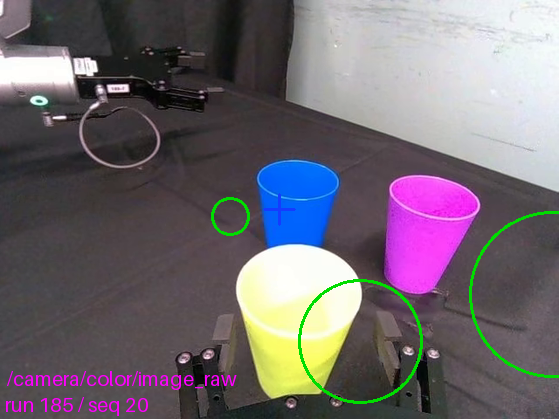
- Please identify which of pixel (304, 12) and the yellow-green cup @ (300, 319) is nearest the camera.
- the yellow-green cup @ (300, 319)
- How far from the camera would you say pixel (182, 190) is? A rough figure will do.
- about 404 mm
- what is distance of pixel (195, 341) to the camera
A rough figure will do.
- about 240 mm
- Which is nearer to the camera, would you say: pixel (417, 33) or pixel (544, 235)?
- pixel (544, 235)
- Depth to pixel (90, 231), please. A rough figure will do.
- about 336 mm
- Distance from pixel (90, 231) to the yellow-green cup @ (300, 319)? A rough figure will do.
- about 238 mm
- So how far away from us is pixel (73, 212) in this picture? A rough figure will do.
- about 362 mm
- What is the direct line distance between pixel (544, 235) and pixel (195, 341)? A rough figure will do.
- about 360 mm
